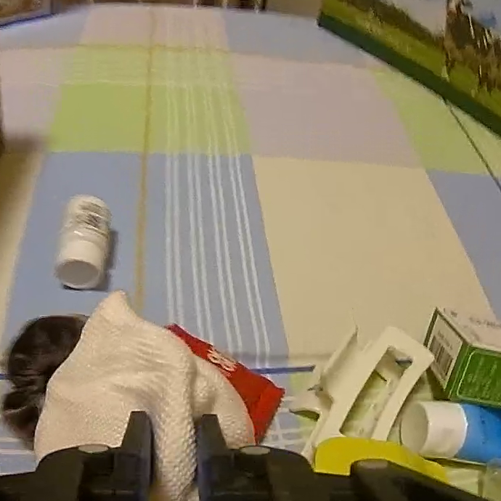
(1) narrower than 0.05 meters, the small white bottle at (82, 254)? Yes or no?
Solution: Yes
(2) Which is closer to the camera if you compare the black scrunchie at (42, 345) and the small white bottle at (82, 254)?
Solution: The black scrunchie
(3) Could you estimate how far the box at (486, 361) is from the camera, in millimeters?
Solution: 221 millimeters
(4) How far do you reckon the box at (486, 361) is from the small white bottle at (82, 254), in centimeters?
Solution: 20.3 centimeters
